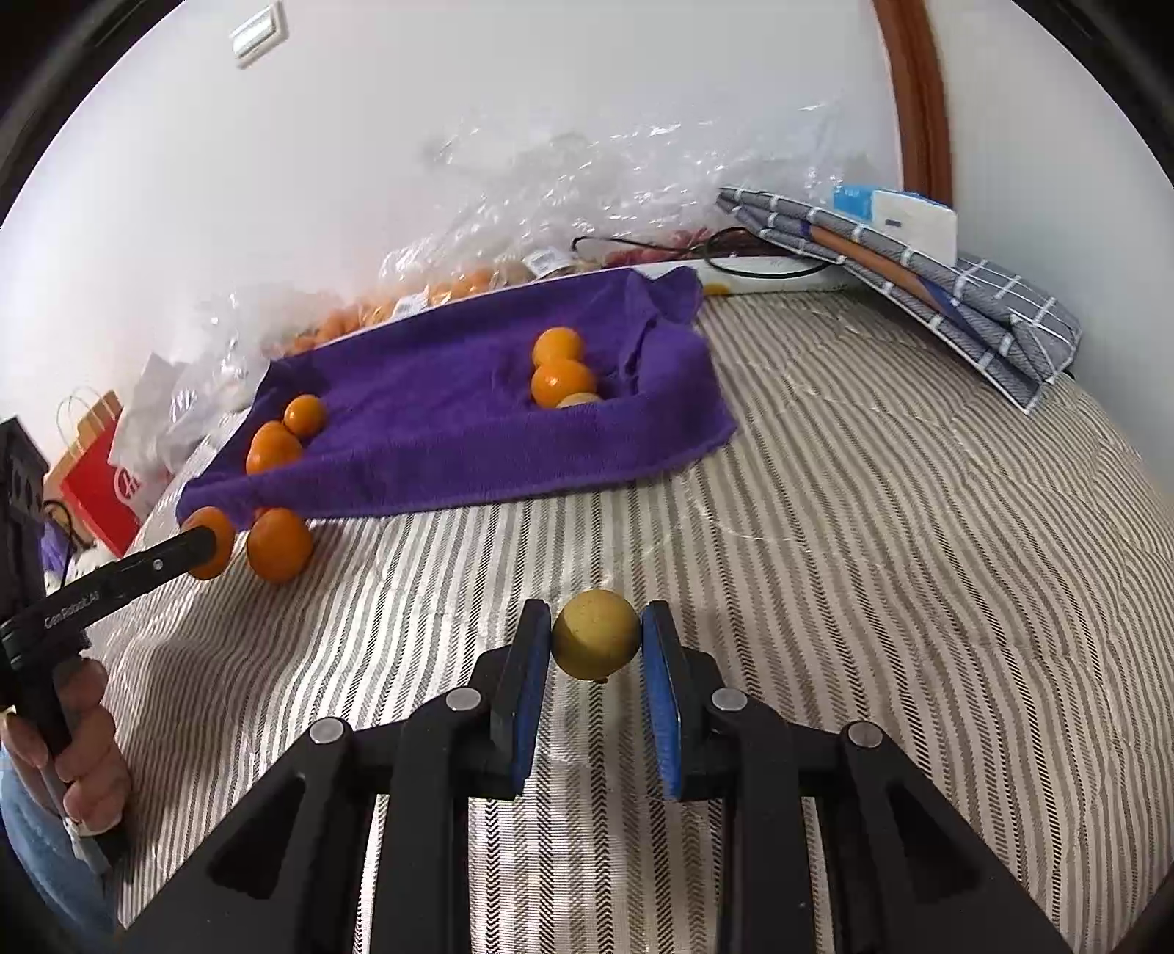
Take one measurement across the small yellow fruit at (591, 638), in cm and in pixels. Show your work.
True span ≈ 2.5 cm
Edge pixels: (561, 670), (628, 602)
Span in pixels = √((628 - 561)² + (670 - 602)²) = 95 px
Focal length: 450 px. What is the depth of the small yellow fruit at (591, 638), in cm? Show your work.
Distance = focal length × true span / span in pixels = 450 × 2.5 / 95 = 11.8 cm
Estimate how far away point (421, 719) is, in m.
0.07
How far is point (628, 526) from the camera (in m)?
0.18
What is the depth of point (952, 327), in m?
0.21
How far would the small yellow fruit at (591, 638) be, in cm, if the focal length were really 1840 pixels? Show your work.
Distance = focal length × true span / span in pixels = 1840 × 2.5 / 95 = 48.4 cm
